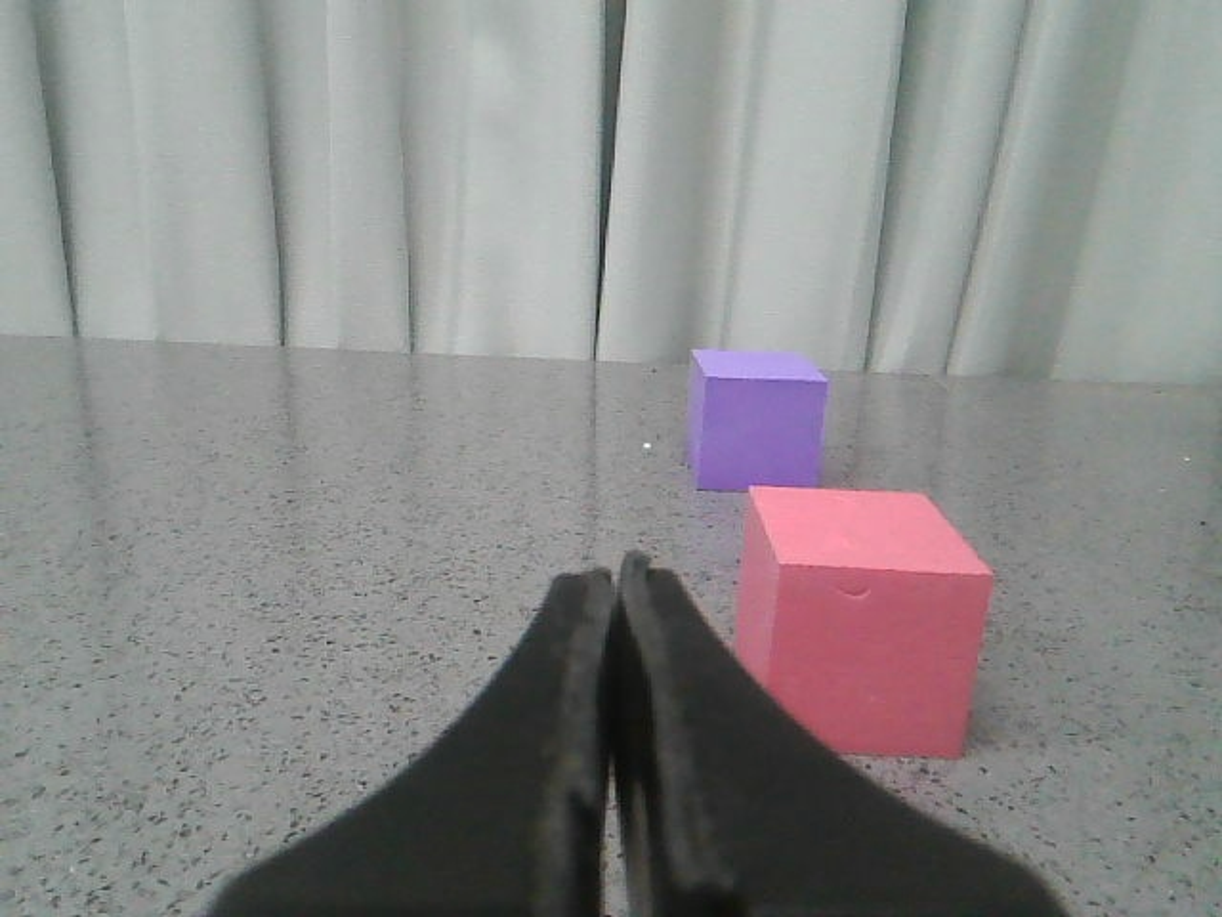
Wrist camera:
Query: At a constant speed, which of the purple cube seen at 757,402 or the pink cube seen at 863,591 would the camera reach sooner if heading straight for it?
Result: the pink cube
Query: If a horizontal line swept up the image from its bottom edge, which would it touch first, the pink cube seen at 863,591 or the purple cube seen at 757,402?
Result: the pink cube
